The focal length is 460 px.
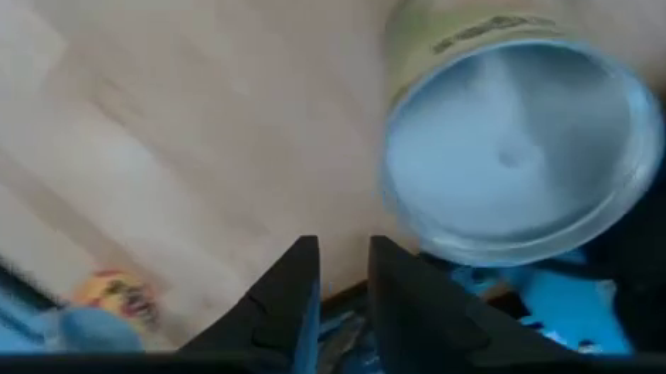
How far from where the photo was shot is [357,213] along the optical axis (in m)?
0.261

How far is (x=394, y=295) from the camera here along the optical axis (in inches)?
3.66

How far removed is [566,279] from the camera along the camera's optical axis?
22.5 cm

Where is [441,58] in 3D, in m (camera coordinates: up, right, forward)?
(0.031, 0.026, 0.110)

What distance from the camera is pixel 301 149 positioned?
9.46 inches

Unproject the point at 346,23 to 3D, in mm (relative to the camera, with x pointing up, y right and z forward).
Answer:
(72, 6, 199)

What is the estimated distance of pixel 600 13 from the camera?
7.34 inches

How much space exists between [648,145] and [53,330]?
0.389m

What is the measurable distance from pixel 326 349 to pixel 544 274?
0.126 metres

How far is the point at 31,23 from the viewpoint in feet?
0.706

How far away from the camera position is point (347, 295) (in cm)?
29.5

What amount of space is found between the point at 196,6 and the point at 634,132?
0.175 metres

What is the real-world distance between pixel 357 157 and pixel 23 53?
0.183 metres

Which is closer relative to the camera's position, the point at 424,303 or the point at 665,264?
the point at 424,303

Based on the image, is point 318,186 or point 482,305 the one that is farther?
point 318,186

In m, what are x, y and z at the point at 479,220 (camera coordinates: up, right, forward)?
(-0.010, 0.043, 0.139)

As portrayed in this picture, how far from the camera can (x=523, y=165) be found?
0.136 meters

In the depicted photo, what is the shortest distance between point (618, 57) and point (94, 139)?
264 mm

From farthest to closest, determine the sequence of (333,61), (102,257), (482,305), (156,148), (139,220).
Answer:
(102,257), (139,220), (156,148), (333,61), (482,305)

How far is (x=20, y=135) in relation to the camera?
257mm

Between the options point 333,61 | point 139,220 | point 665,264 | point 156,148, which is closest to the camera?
point 665,264

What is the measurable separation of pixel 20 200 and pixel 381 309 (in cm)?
28.8

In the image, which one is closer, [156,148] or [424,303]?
[424,303]
